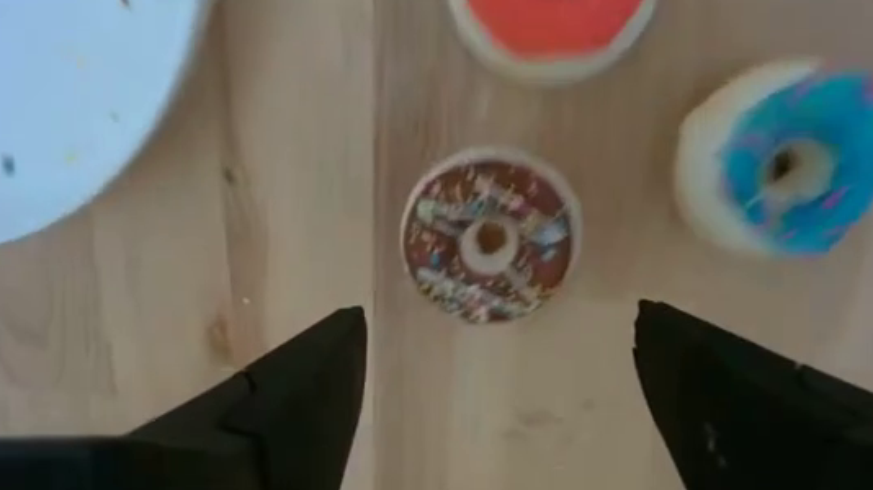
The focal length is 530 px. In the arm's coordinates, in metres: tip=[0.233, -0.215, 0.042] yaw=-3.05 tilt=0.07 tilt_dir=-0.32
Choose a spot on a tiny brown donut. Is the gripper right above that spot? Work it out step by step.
Tiny brown donut: pixel (492, 216)
Where the gripper would land: (494, 240)
Offset right in the picture ≈ 0.000 m
Offset up in the picture ≈ 0.008 m
Picture right, in the arm's axes = (cos(yaw), sin(yaw)) = (cos(-3.05), sin(-3.05)) = (-0.996, -0.091)
Picture up, in the arm's axes = (-sin(yaw), cos(yaw)) = (0.091, -0.996)
Move = offset right · picture right + offset up · picture up = 0.000 · (-0.996, -0.091) + 0.008 · (0.091, -0.996) = (0.001, -0.008) m
Target = tip + move = (0.233, -0.215) + (0.001, -0.008) = (0.234, -0.223) m
Distance to move = √(0.001² + (-0.008)²) = 0.008 m
Lined up (within 0.02 m)? 0.008 < 0.02, so yes
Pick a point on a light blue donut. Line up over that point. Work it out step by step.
Light blue donut: pixel (832, 111)
Where the gripper would land: (494, 240)
Offset right in the picture ≈ 0.079 m
Offset up in the picture ≈ 0.039 m
Picture right, in the arm's axes = (cos(yaw), sin(yaw)) = (cos(-3.05), sin(-3.05)) = (-0.996, -0.091)
Picture up, in the arm's axes = (-sin(yaw), cos(yaw)) = (0.091, -0.996)
Move = offset right · picture right + offset up · picture up = 0.079 · (-0.996, -0.091) + 0.039 · (0.091, -0.996) = (-0.075, -0.046) m
Target = tip + move = (0.233, -0.215) + (-0.075, -0.046) = (0.158, -0.261) m
Distance to move = √((-0.075)² + (-0.046)²) = 0.088 m
Lined up to begin with (within 0.02 m)? 0.088 ≥ 0.02, so no
